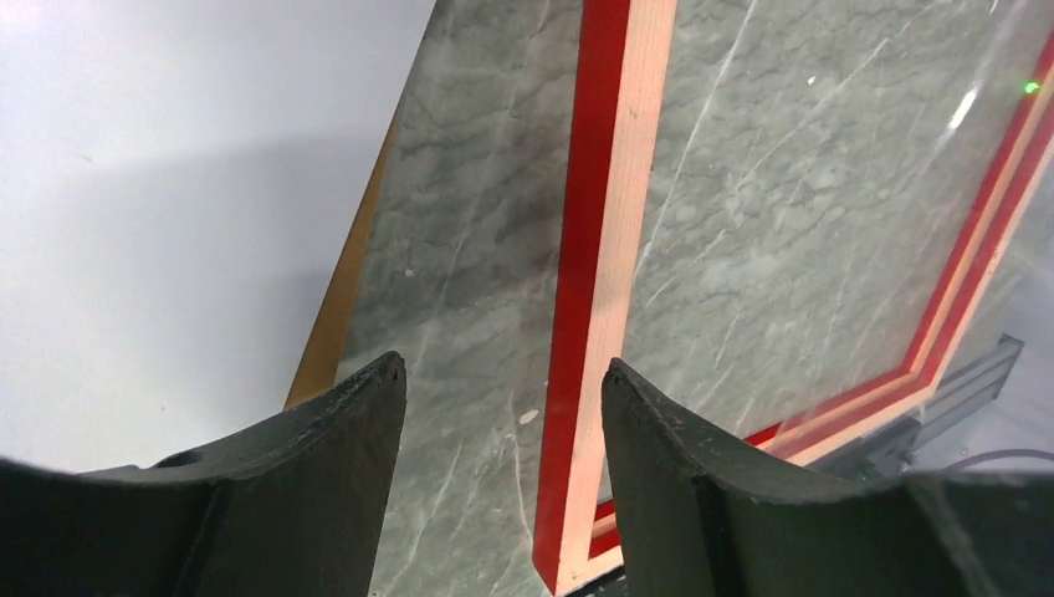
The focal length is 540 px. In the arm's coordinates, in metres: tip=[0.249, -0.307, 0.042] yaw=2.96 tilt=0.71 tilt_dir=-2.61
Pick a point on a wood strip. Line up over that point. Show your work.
Wood strip: at (323, 351)
Where the gripper would land: (456, 321)
Error right in the image: about -0.041 m
Error up in the image: about 0.003 m
Image right, in the arm's axes = (cos(yaw), sin(yaw)) = (cos(2.96), sin(2.96)) = (-0.984, 0.181)
Image up, in the arm's axes = (-sin(yaw), cos(yaw)) = (-0.181, -0.984)
Move = error right * image right + error up * image up = -0.041 * (-0.984, 0.181) + 0.003 * (-0.181, -0.984) = (0.040, -0.010) m
New position = tip + move = (0.249, -0.307) + (0.040, -0.010) = (0.289, -0.317) m
Length of the move = sqrt(0.040^2 + (-0.010)^2) = 0.041 m
Lined up already (within 0.02 m)? 0.041 >= 0.02, so no
